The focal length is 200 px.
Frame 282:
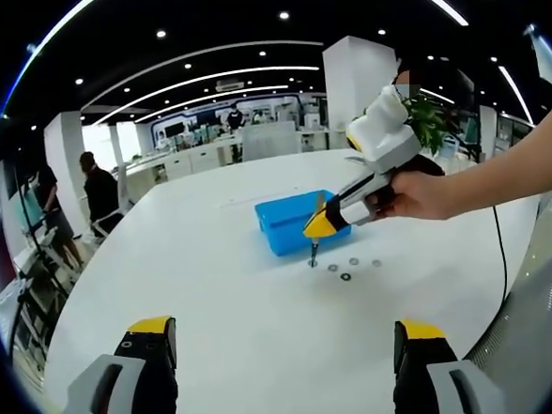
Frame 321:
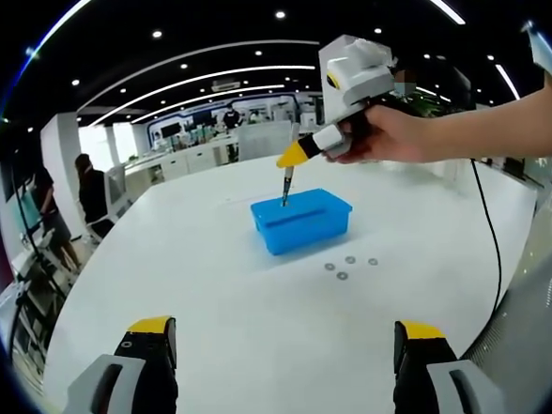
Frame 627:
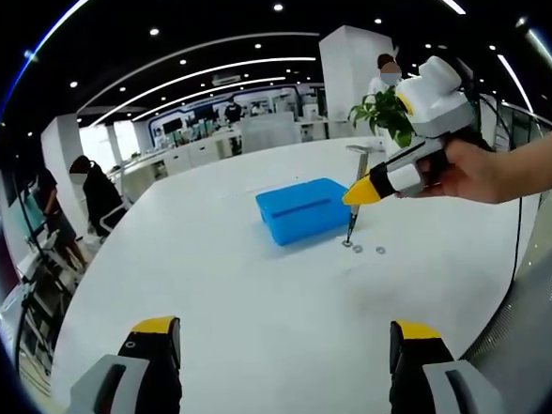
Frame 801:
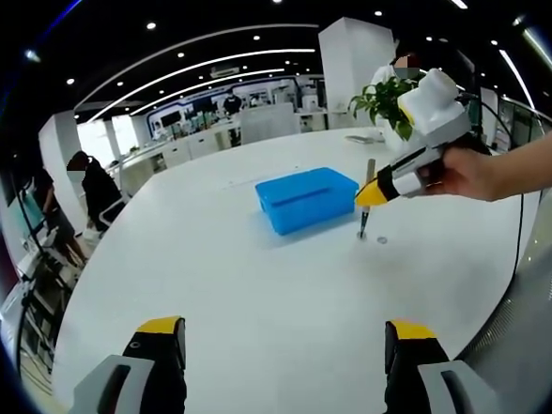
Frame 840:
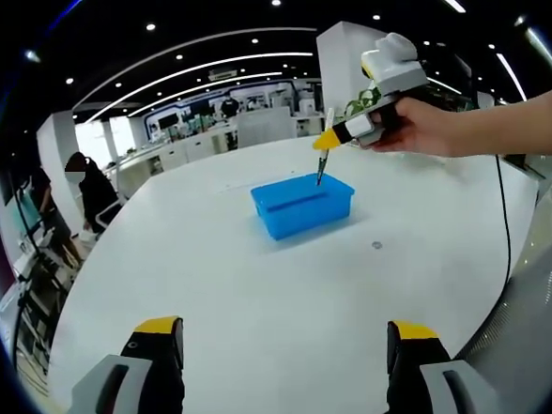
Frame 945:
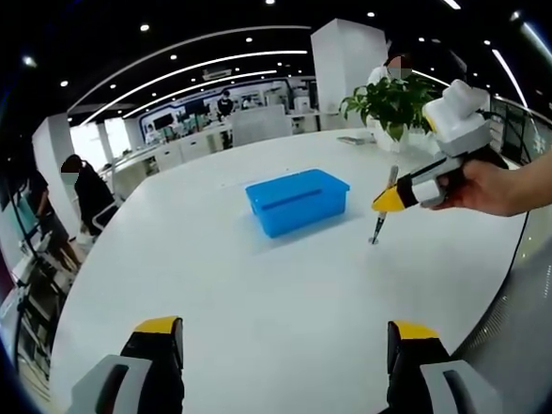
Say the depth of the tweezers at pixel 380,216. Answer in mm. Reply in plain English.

The camera depth at the tweezers at pixel 380,216 is 248mm.

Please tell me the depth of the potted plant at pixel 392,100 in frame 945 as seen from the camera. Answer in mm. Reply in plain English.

The potted plant at pixel 392,100 in frame 945 has a depth from the camera of 519mm.

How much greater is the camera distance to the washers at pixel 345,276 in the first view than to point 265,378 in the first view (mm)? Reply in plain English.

Depth-wise, the washers at pixel 345,276 in the first view exceeds point 265,378 in the first view by 122mm.

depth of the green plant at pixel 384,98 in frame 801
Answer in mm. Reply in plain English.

From the lens, the green plant at pixel 384,98 in frame 801 is about 578mm away.

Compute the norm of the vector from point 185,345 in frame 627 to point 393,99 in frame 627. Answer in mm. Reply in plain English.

The straight-line distance between point 185,345 in frame 627 and point 393,99 in frame 627 is 879mm.

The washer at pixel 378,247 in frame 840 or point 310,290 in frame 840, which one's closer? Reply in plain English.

Looking at point 310,290 in frame 840 and the washer at pixel 378,247 in frame 840, what sits nearer the lens is point 310,290 in frame 840.

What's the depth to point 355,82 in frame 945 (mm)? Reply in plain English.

Seen from the camera, point 355,82 in frame 945 lies at a depth of 2548mm.

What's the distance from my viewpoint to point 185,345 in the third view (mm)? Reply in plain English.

The distance between the lens and point 185,345 in the third view is 187mm.

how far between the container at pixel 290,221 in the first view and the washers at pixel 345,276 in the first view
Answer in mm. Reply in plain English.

The 3D distance between the container at pixel 290,221 in the first view and the washers at pixel 345,276 in the first view comes to 188mm.

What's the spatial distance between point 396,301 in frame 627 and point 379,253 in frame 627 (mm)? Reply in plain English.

The 3D distance between point 396,301 in frame 627 and point 379,253 in frame 627 comes to 93mm.

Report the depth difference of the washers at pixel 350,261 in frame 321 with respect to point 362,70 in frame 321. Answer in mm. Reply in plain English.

The additional distance from the camera to the washers at pixel 350,261 in frame 321, beyond point 362,70 in frame 321, is 130mm.

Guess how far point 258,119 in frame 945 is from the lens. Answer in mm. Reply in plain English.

The distance from the camera to point 258,119 in frame 945 is 1648mm.

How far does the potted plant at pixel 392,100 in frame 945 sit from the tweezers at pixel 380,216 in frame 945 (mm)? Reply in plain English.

The Euclidean distance from the tweezers at pixel 380,216 in frame 945 to the potted plant at pixel 392,100 in frame 945 measures 528mm.

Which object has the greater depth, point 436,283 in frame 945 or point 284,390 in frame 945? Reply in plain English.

Between point 436,283 in frame 945 and point 284,390 in frame 945, the object deeper in the scene is point 436,283 in frame 945.

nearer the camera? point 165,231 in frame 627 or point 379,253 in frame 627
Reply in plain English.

Between point 165,231 in frame 627 and point 379,253 in frame 627, the one closer to the camera is point 379,253 in frame 627.

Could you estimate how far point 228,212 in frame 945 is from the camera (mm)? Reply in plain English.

Point 228,212 in frame 945 has a depth from the camera of 438mm.

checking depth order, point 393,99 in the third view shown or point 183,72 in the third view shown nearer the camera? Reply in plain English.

Comparing point 393,99 in the third view shown with point 183,72 in the third view shown, the nearer to the camera is point 393,99 in the third view shown.

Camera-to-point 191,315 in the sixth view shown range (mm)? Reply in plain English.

The camera sees point 191,315 in the sixth view shown at a depth of 218mm.

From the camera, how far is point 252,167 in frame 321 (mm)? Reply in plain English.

The photo places point 252,167 in frame 321 at a depth of 930mm.

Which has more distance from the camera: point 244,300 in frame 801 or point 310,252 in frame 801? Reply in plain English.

Comparing how far point 310,252 in frame 801 and point 244,300 in frame 801 are from the camera, the farther is point 310,252 in frame 801.

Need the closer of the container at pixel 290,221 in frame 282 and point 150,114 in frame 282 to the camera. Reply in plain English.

Weighing the container at pixel 290,221 in frame 282 against point 150,114 in frame 282 for camera distance, the nearer is the container at pixel 290,221 in frame 282.

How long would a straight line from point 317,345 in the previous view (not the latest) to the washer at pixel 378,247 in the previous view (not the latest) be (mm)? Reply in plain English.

The distance of point 317,345 in the previous view (not the latest) from the washer at pixel 378,247 in the previous view (not the latest) is about 184mm.

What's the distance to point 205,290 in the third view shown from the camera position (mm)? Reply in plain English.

In camera coordinates, point 205,290 in the third view shown has a depth of 269mm.

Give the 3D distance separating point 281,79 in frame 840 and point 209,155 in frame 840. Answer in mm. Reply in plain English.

The actual distance between point 281,79 in frame 840 and point 209,155 in frame 840 is close to 3945mm.

